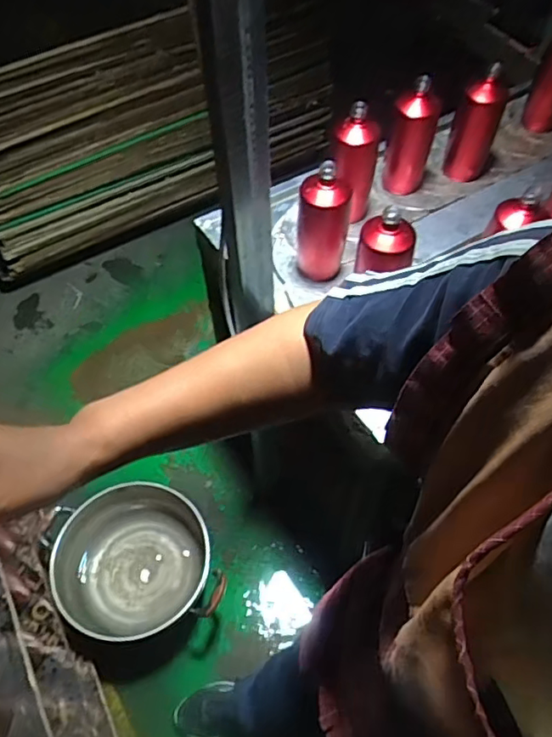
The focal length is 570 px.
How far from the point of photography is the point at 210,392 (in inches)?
16.08

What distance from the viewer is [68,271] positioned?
1860 millimetres

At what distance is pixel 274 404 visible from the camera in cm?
42.7

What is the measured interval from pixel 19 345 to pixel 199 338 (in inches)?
21.30

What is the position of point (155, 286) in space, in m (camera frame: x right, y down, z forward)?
(-0.416, -0.284, 1.991)

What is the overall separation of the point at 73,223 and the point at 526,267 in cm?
177.9

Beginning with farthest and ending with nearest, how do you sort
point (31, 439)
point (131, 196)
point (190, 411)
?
point (131, 196) > point (190, 411) > point (31, 439)

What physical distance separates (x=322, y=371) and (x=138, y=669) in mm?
1076

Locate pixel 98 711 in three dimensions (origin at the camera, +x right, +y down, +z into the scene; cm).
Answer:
(-35.5, 68.7, 112.8)

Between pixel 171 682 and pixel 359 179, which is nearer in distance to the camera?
pixel 359 179

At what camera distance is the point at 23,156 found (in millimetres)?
1559

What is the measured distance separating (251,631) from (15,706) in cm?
63.8

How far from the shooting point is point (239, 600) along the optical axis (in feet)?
4.304

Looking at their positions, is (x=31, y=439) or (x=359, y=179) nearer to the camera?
(x=31, y=439)

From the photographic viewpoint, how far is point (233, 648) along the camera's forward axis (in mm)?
1282

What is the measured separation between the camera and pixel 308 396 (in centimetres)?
42.7

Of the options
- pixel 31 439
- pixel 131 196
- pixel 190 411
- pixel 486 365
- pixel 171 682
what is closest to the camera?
pixel 486 365

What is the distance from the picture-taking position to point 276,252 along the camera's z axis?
3.328ft

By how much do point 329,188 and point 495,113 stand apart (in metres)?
0.443

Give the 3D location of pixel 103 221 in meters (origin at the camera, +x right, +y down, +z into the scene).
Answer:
(-0.552, -0.468, 1.841)

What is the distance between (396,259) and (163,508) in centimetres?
83.3

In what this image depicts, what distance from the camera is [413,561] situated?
33.1cm

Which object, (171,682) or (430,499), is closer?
(430,499)
